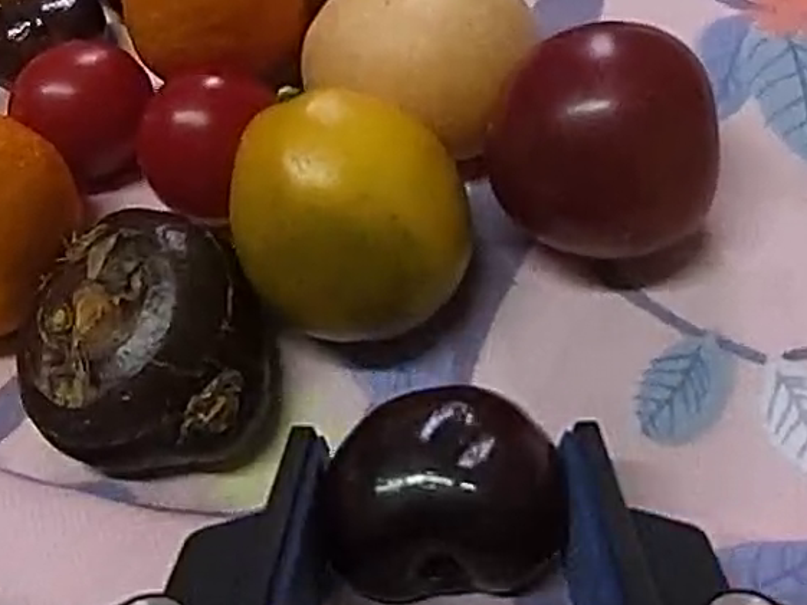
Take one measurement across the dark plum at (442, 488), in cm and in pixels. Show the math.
Physical span ≈ 2.8 cm
Edges: (435, 386), (450, 595)
Span in pixels = √((450 - 435)² + (595 - 386)²) = 210 px
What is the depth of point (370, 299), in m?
0.135
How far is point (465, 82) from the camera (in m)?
0.157
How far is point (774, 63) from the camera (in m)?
0.170
